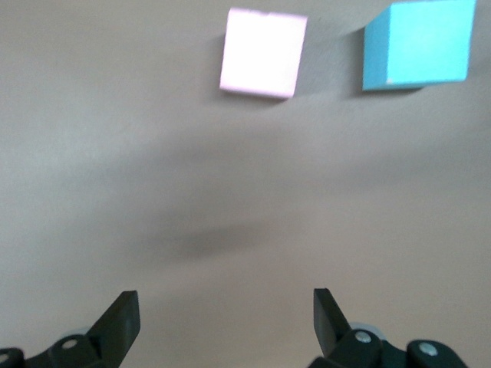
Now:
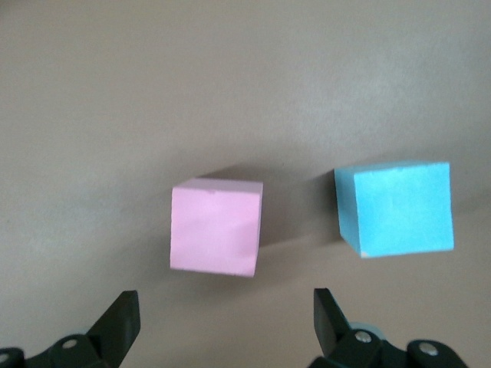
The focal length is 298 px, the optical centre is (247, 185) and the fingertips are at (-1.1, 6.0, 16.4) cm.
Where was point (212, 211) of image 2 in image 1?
[264, 32]
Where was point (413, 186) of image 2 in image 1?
[441, 19]
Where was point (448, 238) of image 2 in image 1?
[463, 70]
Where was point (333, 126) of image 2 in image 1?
out of view
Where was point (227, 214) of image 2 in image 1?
[276, 35]
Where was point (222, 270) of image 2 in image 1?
[267, 89]
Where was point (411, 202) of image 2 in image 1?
[437, 33]
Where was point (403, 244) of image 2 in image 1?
[424, 73]
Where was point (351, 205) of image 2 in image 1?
[382, 38]
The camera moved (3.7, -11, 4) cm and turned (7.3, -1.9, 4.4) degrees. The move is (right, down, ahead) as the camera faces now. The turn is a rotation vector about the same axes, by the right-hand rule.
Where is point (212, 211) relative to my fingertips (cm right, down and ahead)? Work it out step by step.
Match in image 1: (264, 32)
Lens distortion: small
Corrected for the turn = (264, 32) rotated by (-7.3, 1.9, -4.4) degrees = (263, 76)
Shift in y = 76 − 211 = -135 px
Pixels from centre = 76 − 185 = -109 px
Depth = (focal length × move down − pixels from centre × move ahead) / shift = (298 × (-11) − (-109) × 4) / (-135) = (-3278 − (-436)) / (-135) = -2842 / (-135) = 21.1 cm
Right of the camera = (x − centre x) × depth / focal length = (212 − 247) × 21.1 / 298 = -2.5 cm
Down from the camera = (y − centre y) × depth / focal length = (211 − 185) × 21.1 / 298 = 1.8 cm
Offset = (right, down, depth) − fingertips = (-2.5, 1.8, 21.1) − (-1.1, 6.0, 16.4) = (-1.4, -4.2, 4.7) cm
Between the fingers? no
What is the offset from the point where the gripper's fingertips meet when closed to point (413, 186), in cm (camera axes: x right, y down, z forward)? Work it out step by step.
Match in image 1: (441, 19)
Lens distortion: small
Corrected for the turn = (441, 19) rotated by (-7.3, 1.9, -4.4) degrees = (431, 49)
Shift in y = 49 − 186 = -137 px
Pixels from centre = 49 − 185 = -136 px
Depth = (focal length × move down − pixels from centre × move ahead) / shift = (298 × (-11) − (-136) × 4) / (-137) = (-3278 − (-544)) / (-137) = -2734 / (-137) = 20.0 cm
Right of the camera ≈ 11.3 cm
Down from the camera ≈ 0.1 cm
Offset = (right, down, depth) − fingertips = (11.3, 0.1, 20.0) − (-1.1, 6.0, 16.4) = (12.4, -5.9, 3.6) cm
Between the fingers? no
